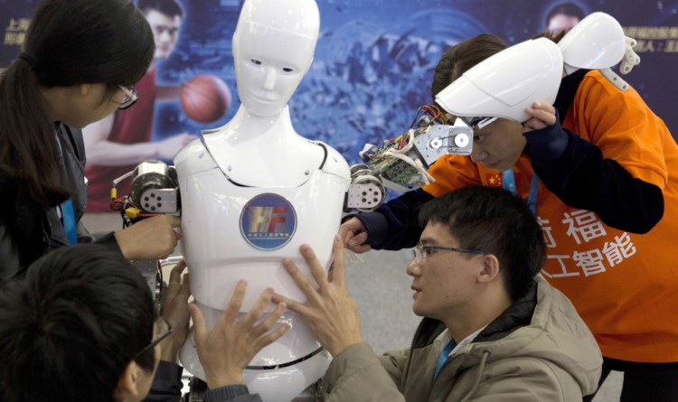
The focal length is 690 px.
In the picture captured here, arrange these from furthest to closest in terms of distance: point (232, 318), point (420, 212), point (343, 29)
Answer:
1. point (343, 29)
2. point (420, 212)
3. point (232, 318)

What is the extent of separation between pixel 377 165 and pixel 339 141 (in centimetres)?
261

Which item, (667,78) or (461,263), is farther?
(667,78)

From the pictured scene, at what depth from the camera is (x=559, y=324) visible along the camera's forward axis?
1.31 meters

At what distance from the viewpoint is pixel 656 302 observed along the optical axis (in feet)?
5.14

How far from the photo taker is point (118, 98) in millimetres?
1299

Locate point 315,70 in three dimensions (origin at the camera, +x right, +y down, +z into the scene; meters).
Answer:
(-0.13, -0.73, 3.88)

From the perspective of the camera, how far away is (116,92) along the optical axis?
128cm

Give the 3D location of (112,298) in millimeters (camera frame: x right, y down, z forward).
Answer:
(-290, 125, 880)

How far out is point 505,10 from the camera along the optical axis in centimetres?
397

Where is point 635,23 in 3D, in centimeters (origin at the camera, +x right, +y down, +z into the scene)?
(173, -103, 401)

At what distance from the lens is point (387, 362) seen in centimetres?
160

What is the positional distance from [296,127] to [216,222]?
2728 millimetres

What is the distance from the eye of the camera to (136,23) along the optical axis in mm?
1235

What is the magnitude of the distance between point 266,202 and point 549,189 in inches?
22.6

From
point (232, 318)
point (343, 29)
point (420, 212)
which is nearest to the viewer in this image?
point (232, 318)

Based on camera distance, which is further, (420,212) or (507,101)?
(420,212)

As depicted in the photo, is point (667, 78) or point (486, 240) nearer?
point (486, 240)

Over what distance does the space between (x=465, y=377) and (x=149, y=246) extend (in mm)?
641

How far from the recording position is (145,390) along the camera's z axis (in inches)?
38.6

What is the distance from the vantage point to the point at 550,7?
4.00 m

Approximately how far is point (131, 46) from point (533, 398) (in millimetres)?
939

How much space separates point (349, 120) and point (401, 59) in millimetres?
466
